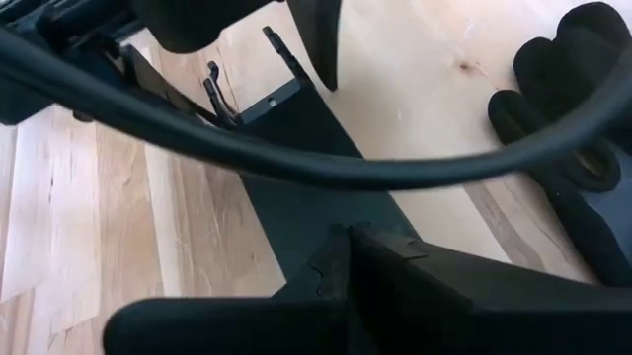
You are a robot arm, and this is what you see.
Q: How much further away from here is the surface at x=516, y=28 than the surface at x=472, y=202? Measure in cm. Format: JSON
A: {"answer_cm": 2.8}
Q: How much further away from here is the surface at x=430, y=112 than the surface at x=88, y=61? Measure in cm. Format: JSON
A: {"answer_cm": 6.2}
Q: How much further away from here is the surface at x=195, y=66 than the surface at x=163, y=199? Measure in cm. Format: JSON
A: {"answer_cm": 4.1}
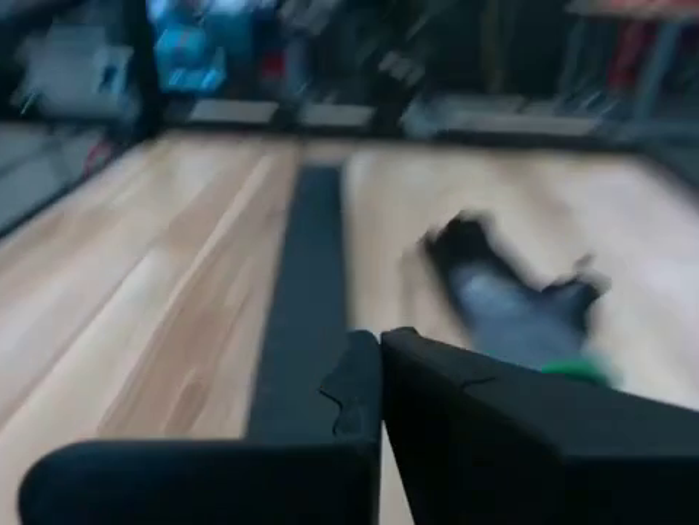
Q: How much further away from here is the surface at x=610, y=302 than the surface at x=356, y=362? Measure in cm. Format: JSON
A: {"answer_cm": 29.0}
Q: How much further away from here is the surface at x=342, y=61 than the surface at x=29, y=260? Measure in cm. Format: JSON
A: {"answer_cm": 12.4}
